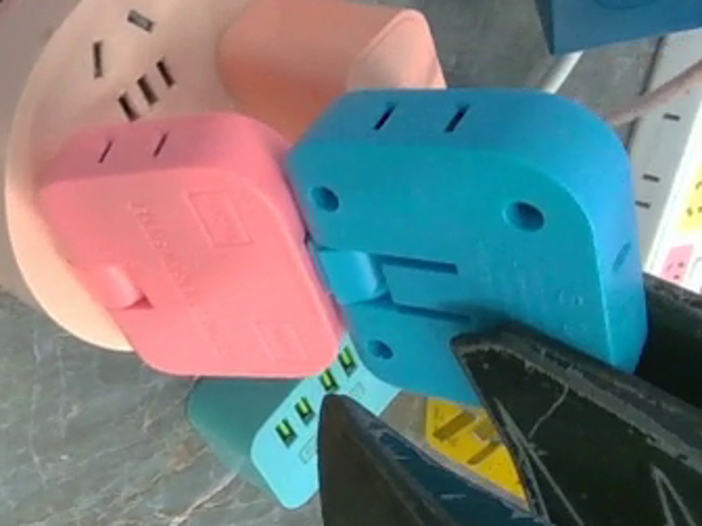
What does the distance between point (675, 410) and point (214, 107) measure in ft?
0.392

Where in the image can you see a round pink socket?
(36, 138)

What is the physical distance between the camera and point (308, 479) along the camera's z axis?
1.001ft

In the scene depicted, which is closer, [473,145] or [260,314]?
[473,145]

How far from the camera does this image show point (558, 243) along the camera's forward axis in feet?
0.486

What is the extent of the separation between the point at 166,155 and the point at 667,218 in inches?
13.74

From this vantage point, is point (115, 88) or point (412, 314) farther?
point (115, 88)

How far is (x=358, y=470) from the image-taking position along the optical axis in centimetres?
11.7

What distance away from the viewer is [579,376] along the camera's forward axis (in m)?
0.158

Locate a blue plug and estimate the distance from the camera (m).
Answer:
(477, 201), 0.149 m

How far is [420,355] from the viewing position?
17.9 centimetres

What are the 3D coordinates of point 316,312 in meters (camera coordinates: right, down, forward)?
(-0.007, 0.010, 0.181)

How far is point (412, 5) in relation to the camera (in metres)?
0.312

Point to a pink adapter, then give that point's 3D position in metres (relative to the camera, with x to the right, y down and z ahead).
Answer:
(193, 243), at (-0.031, -0.004, 0.175)

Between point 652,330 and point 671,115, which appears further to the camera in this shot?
point 671,115

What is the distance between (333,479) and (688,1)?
0.740 feet

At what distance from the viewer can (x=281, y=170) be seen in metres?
0.167

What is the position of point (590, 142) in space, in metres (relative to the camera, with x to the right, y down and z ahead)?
(0.034, -0.018, 0.145)

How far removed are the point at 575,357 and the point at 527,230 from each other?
0.026 meters

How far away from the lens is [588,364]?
160 millimetres
